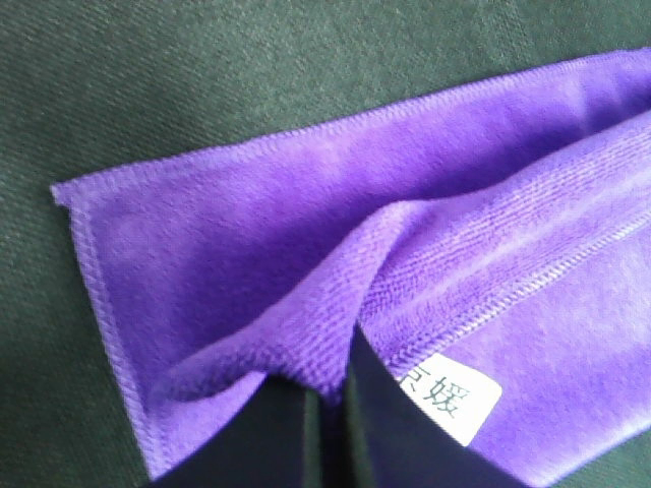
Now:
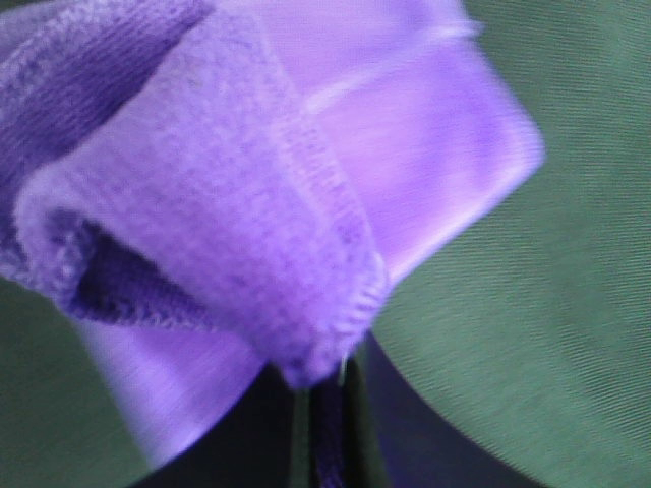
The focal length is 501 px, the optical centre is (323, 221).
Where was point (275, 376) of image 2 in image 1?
on the gripper
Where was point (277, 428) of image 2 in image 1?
on the gripper
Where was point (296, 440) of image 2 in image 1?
on the gripper
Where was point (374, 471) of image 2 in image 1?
on the gripper
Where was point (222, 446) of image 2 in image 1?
on the gripper
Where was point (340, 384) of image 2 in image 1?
on the gripper
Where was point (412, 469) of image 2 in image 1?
on the gripper
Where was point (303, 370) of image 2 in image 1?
on the gripper
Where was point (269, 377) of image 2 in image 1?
on the gripper
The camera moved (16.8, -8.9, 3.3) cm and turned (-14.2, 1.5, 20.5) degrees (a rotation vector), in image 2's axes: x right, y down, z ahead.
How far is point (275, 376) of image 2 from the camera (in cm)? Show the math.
Same point in image 1: it moves with the camera, so can't triangulate
Depth ~ 8.8 cm
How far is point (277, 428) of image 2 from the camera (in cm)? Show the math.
Same point in image 1: it moves with the camera, so can't triangulate
Depth ~ 7.2 cm
